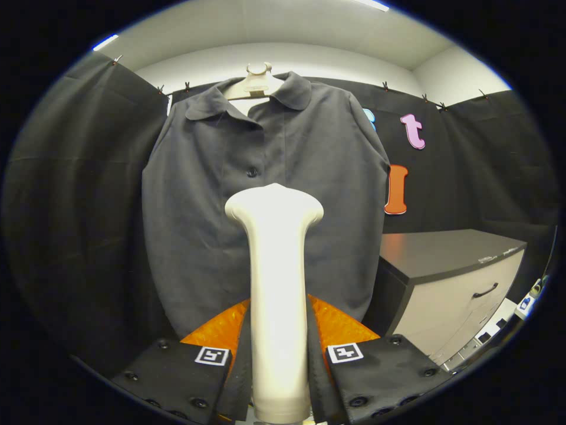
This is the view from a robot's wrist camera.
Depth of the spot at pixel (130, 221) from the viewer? 0.655 metres
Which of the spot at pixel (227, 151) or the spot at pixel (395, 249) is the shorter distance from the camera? the spot at pixel (227, 151)
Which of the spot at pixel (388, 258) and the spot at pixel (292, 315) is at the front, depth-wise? the spot at pixel (292, 315)
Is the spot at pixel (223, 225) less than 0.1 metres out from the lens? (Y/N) N
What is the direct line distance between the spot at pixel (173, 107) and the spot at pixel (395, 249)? 0.599 metres
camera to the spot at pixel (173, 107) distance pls 0.320 metres
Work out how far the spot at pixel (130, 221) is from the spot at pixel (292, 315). 0.876 metres
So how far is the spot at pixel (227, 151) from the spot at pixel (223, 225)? 0.139 metres
